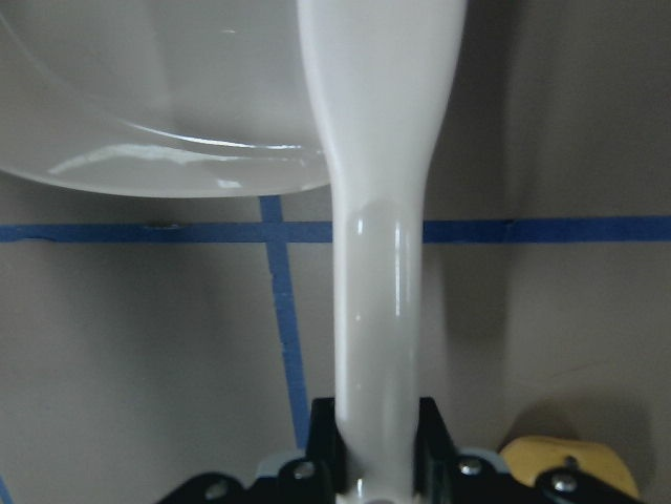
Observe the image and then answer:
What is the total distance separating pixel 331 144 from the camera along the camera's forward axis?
12.6 cm

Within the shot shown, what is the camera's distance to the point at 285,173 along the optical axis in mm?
192

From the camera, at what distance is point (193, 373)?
258mm

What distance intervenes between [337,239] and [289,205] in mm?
82

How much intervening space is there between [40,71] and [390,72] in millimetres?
165

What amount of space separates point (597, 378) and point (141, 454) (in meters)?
0.255

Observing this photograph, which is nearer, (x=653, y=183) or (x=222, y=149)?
(x=653, y=183)

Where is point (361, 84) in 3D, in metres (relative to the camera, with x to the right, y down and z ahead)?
(0.006, -0.042, 0.119)

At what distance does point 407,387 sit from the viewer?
0.131m

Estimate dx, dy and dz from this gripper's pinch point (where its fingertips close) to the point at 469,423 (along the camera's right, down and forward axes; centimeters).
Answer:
(5.0, 2.2, 6.8)

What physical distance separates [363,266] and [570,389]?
0.137 meters

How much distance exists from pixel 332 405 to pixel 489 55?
0.425 ft

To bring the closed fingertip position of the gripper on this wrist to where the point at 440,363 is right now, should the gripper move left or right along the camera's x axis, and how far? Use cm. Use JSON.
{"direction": "right", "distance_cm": 3.5}

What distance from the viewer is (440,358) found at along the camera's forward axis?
0.718ft

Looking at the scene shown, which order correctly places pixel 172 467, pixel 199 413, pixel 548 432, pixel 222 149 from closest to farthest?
1. pixel 222 149
2. pixel 548 432
3. pixel 199 413
4. pixel 172 467

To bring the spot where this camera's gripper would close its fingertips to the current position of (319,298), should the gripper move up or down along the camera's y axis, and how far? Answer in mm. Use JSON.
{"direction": "up", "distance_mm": 37}

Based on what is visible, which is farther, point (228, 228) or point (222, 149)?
point (228, 228)

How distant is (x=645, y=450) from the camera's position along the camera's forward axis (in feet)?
0.696

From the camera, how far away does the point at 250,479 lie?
0.916 feet

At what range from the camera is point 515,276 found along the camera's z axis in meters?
0.197

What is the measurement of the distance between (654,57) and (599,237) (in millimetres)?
63

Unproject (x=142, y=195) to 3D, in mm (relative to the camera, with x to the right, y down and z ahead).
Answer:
(-85, -25, 213)

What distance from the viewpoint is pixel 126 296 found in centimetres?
24.9

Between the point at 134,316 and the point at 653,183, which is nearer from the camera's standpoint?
the point at 653,183

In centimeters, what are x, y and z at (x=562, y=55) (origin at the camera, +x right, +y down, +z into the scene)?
(7.6, -6.7, 16.4)

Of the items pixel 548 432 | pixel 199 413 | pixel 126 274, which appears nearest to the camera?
pixel 548 432

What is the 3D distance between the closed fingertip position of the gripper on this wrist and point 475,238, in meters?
0.084
